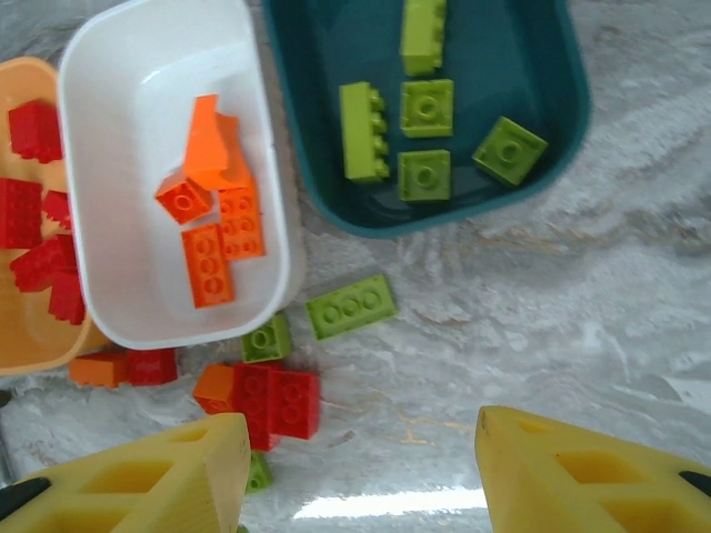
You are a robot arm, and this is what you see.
**In the wrist camera's frame, what's the left/right, up/down and forward/back translation from the red block at (279, 403) to the dark teal tray at (561, 123)?
a. left: 177 millimetres, then down: 185 millimetres, then back: 68 millimetres
b. right: 177 millimetres, then down: 185 millimetres, then back: 68 millimetres
c. right: 177 millimetres, then up: 185 millimetres, then back: 68 millimetres
d. left: 177 millimetres, then up: 185 millimetres, then back: 68 millimetres**
c. right: 177 millimetres, then up: 185 millimetres, then back: 68 millimetres

**Seen in this image, does the gripper lie left or right of the orange tray at (17, 360)?
a. left
b. right**
b. right

**Which horizontal direction does the dark teal tray at (561, 123) take toward the lime plate at (350, 305) in this image, right or left?
a. left
b. right**
a. left

**How should the gripper move sideways to get away from the white tray at (101, 67): to the left or to the right?
a. left
b. right**
b. right

**Which way does the red block at (279, 403) have to go in the picture to reach the white tray at (101, 67)? Up or down?
a. up
b. down**
a. up

